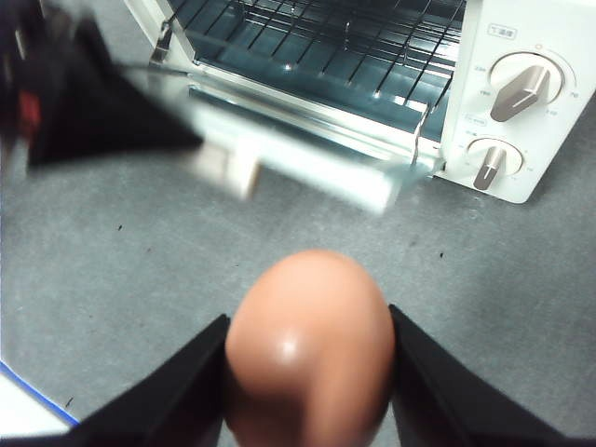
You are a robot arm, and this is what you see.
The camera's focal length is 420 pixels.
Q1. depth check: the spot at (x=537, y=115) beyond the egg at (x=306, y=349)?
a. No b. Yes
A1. b

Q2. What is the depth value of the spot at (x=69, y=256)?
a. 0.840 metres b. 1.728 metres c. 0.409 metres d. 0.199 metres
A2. c

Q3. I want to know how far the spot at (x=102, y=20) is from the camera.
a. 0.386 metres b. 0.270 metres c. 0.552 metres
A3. c

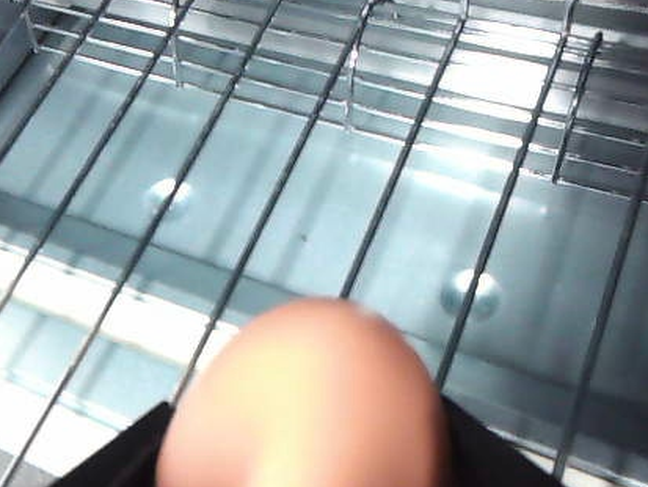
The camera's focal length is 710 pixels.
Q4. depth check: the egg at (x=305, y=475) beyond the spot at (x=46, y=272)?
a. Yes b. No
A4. b

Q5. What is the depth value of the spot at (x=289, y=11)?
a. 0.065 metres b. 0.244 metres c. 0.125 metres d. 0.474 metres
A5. b

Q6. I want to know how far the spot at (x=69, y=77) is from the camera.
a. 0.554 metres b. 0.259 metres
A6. b

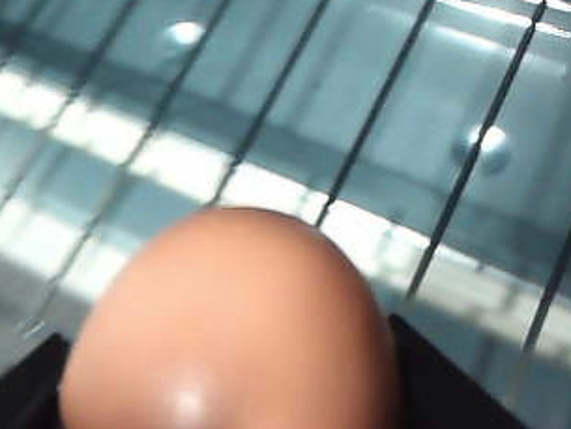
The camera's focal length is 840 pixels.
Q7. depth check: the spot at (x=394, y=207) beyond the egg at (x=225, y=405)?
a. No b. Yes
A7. b

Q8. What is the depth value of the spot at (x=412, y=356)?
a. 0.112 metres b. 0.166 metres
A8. a

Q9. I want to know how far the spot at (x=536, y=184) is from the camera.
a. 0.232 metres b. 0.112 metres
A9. a

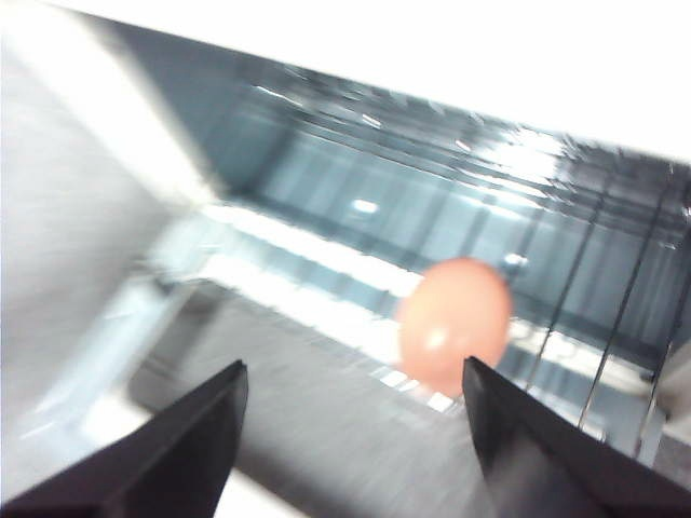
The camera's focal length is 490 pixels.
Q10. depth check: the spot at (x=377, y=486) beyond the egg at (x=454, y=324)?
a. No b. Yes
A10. b

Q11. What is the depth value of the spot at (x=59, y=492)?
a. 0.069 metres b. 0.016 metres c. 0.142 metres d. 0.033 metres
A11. a

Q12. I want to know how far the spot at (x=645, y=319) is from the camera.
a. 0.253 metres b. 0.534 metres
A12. a

